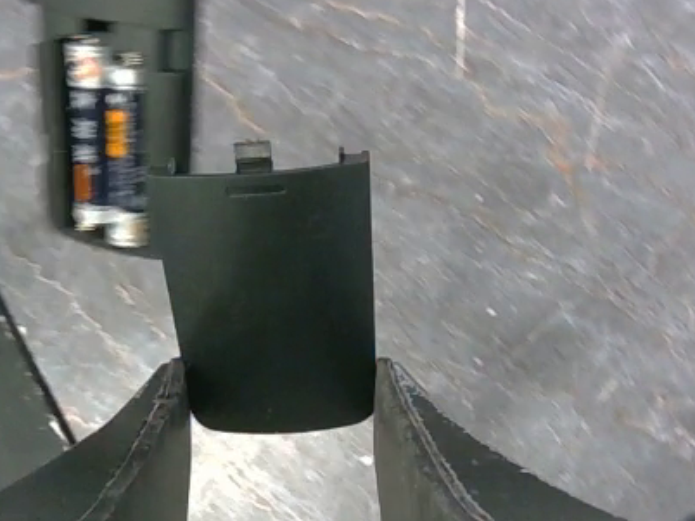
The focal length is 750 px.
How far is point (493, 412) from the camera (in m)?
0.362
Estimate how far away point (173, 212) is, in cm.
12.8
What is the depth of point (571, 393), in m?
0.356
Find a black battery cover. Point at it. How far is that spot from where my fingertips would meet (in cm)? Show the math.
Where the fingertips would meet: pixel (285, 377), depth ≈ 14.9 cm
Black battery cover: pixel (272, 289), depth ≈ 13.2 cm
Forward = object depth − fingertip depth = 13.2 − 14.9 = -1.7 cm
Right of the fingertips ≈ -0.2 cm
Down from the fingertips ≈ -1.7 cm
Distance = √(forward² + right² + down²) = √((-1.7)² + (-0.2)² + (-1.7)²) = 2.4 cm
